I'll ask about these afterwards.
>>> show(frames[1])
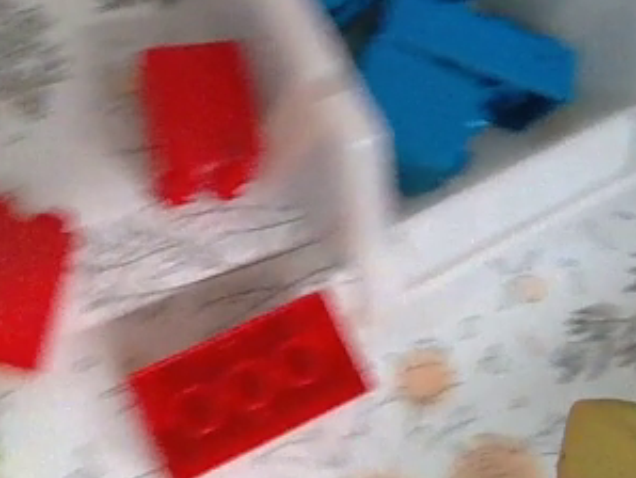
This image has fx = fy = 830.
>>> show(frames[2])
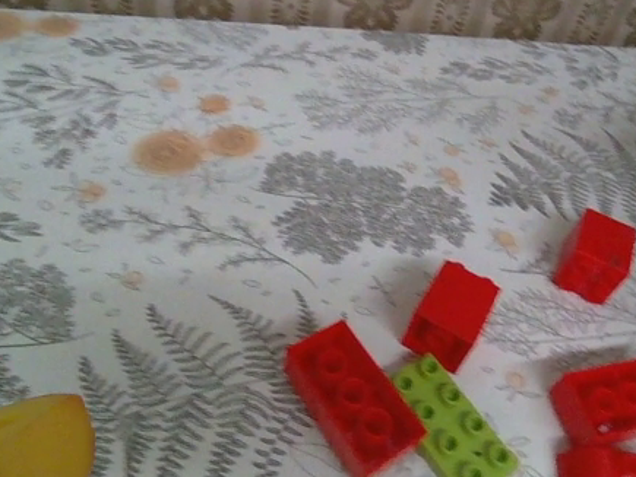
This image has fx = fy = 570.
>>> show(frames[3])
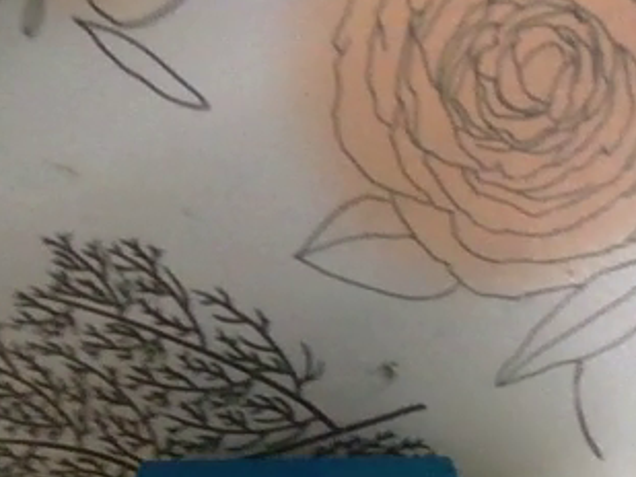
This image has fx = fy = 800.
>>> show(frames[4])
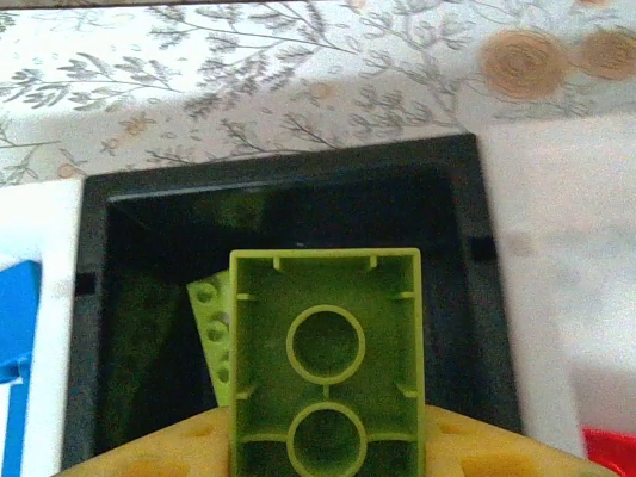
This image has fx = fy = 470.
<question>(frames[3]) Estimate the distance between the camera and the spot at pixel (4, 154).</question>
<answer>about 7.5 cm</answer>
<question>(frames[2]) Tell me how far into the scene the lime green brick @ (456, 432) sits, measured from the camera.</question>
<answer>about 25.3 cm</answer>
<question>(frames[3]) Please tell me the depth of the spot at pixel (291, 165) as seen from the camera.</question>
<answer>about 7.6 cm</answer>
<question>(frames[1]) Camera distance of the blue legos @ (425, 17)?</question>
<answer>about 26.5 cm</answer>
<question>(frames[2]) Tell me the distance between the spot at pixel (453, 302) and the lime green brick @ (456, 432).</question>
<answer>about 5.8 cm</answer>
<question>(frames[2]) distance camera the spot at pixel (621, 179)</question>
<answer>about 39.2 cm</answer>
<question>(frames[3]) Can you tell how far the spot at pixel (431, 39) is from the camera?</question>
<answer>about 7.4 cm</answer>
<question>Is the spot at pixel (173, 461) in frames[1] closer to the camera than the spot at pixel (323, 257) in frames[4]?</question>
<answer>no</answer>
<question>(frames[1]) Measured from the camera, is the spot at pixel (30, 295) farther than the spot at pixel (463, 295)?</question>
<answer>no</answer>
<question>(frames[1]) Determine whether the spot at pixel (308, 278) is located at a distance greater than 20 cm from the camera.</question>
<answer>yes</answer>
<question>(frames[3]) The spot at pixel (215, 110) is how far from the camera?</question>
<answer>about 7.5 cm</answer>
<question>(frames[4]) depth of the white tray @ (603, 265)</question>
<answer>about 18.9 cm</answer>
